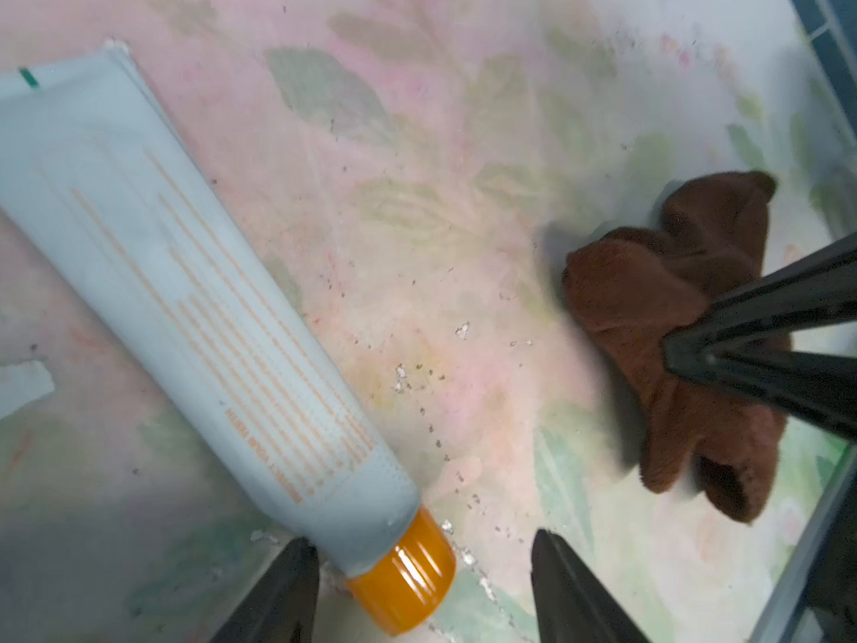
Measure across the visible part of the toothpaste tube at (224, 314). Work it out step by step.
Real size ≈ 17.4 cm
Edge pixels: (12, 76), (454, 572)
Size in the image = sqrt((454 - 12)^2 + (572 - 76)^2) = 664 px
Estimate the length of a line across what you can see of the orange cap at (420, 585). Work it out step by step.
Real size ≈ 2.0 cm
Edge pixels: (388, 553), (439, 604)
Size in the image = sqrt((439 - 388)^2 + (604 - 553)^2) = 72 px
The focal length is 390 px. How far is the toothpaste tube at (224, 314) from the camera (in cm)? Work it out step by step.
Depth = focal length * real size / size in the image = 390 * 17.4 / 664 = 10.2 cm
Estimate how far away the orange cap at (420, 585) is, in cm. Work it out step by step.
Depth = focal length * real size / size in the image = 390 * 2.0 / 72 = 10.8 cm
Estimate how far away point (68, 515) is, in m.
0.09
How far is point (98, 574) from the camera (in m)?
0.09
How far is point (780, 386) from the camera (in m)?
0.12
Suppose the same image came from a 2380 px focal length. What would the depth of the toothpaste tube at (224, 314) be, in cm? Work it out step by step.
Depth = focal length * real size / size in the image = 2380 * 17.4 / 664 = 62.4 cm
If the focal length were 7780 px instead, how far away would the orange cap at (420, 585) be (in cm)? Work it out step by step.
Depth = focal length * real size / size in the image = 7780 * 2.0 / 72 = 216.1 cm
